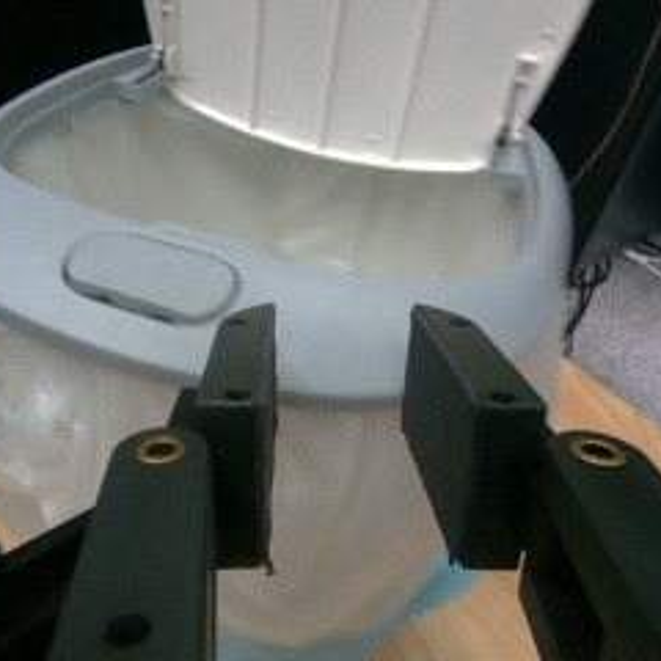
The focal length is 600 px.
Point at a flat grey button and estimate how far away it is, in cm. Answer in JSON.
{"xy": [147, 276], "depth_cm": 13.6}
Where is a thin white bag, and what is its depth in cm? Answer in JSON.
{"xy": [117, 414], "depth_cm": 14.2}
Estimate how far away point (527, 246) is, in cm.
16.1
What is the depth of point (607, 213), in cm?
151.4
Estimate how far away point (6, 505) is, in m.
0.195
